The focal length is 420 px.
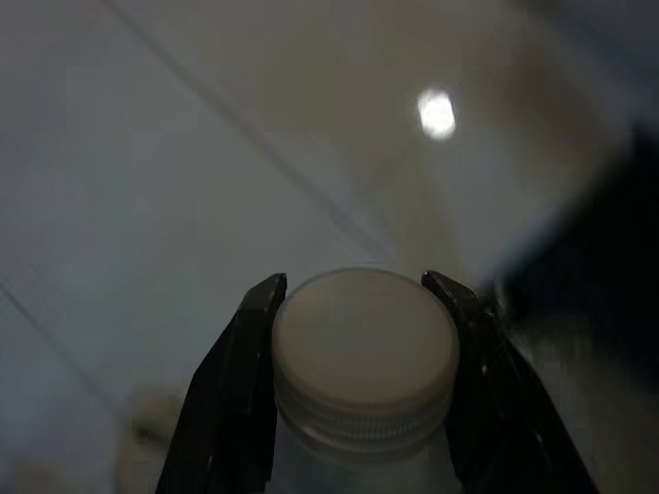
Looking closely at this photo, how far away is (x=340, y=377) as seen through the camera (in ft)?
0.231

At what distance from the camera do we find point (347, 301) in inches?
3.29

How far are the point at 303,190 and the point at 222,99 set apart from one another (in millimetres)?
206

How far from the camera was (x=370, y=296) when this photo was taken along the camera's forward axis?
0.278 feet

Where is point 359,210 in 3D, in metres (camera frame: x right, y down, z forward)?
(0.043, -0.050, 0.630)

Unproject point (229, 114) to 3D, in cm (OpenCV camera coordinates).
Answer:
(-16.4, -20.7, 67.2)

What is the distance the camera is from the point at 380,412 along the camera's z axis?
6.7 centimetres

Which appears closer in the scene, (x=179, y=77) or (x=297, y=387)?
(x=297, y=387)

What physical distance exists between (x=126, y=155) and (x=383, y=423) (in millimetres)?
841

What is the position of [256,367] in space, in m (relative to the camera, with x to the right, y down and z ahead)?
(-0.012, 0.020, 0.068)

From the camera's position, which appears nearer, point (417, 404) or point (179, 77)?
point (417, 404)

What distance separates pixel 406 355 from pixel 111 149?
0.866 metres

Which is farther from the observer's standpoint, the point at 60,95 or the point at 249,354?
the point at 60,95

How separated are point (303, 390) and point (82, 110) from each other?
0.925m

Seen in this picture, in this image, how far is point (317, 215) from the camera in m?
0.640

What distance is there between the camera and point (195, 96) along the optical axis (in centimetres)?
70.3

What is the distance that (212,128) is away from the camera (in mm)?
687

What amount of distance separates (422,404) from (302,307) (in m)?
0.029

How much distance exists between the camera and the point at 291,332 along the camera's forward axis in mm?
77

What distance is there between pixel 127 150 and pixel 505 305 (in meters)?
0.712

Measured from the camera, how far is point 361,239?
24.92 inches
